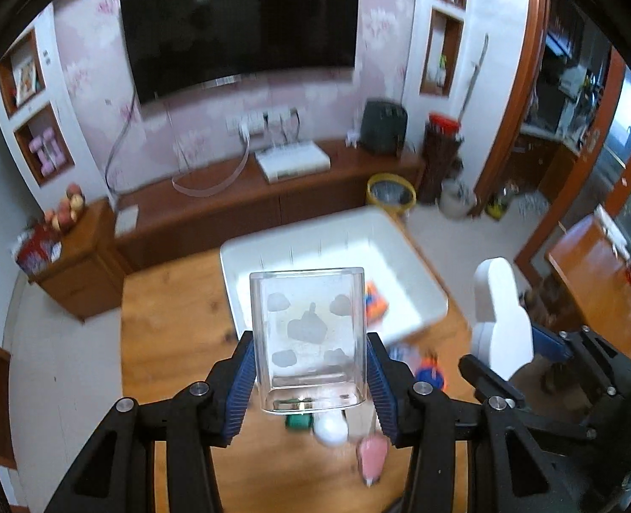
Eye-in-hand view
For my depth test, please say which of the spot at pixel (169, 214) and the spot at pixel (498, 216) is the farther object.
a) the spot at pixel (498, 216)
b) the spot at pixel (169, 214)
-> a) the spot at pixel (498, 216)
Order the spot at pixel (154, 376) and the spot at pixel (185, 437) by distance to the camera: which is closest?
a) the spot at pixel (185, 437)
b) the spot at pixel (154, 376)
-> a) the spot at pixel (185, 437)
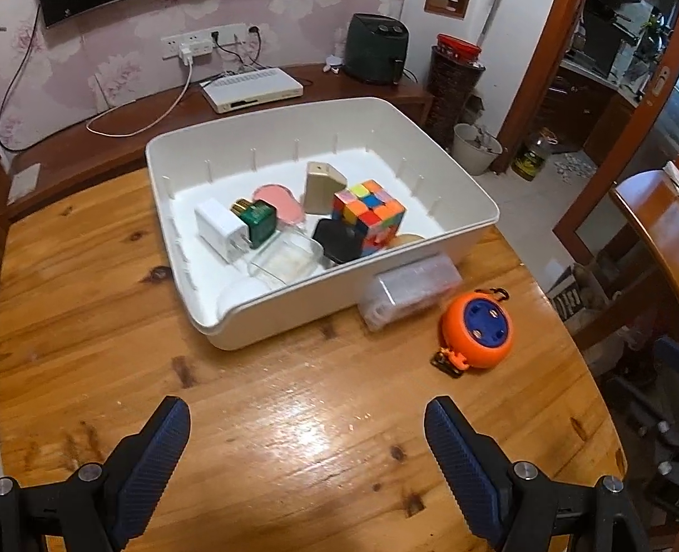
For my depth test, please say which of the spot at pixel (269, 245) and the spot at pixel (550, 283) is the farther object.
a) the spot at pixel (269, 245)
b) the spot at pixel (550, 283)
-> b) the spot at pixel (550, 283)
Order the spot at pixel (494, 149) and the spot at pixel (314, 260) by distance to the camera: which is closest?
a) the spot at pixel (494, 149)
b) the spot at pixel (314, 260)
-> b) the spot at pixel (314, 260)
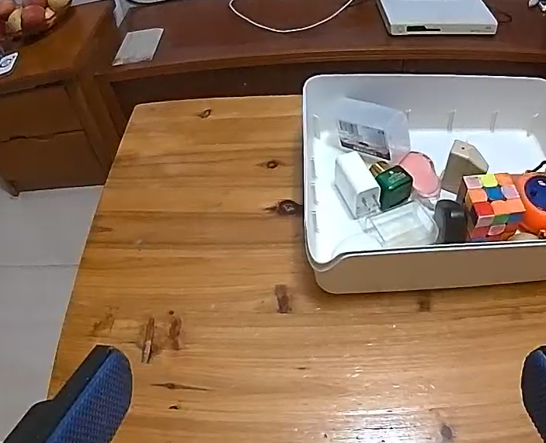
For my depth test, please say which of the spot at pixel (515, 272) and the spot at pixel (8, 112) is the farther object.
a) the spot at pixel (515, 272)
b) the spot at pixel (8, 112)
-> b) the spot at pixel (8, 112)
Order the spot at pixel (477, 392) and the spot at pixel (61, 181) by distance to the camera: which is closest?
a) the spot at pixel (477, 392)
b) the spot at pixel (61, 181)
-> a) the spot at pixel (477, 392)
